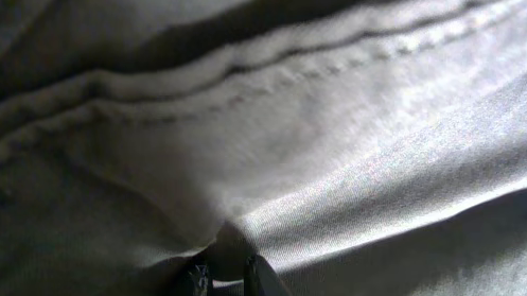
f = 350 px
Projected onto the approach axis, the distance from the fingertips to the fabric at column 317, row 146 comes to 2 cm.
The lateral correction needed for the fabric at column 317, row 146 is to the right.
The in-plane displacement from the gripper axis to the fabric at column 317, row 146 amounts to 3 cm to the right and 3 cm up.
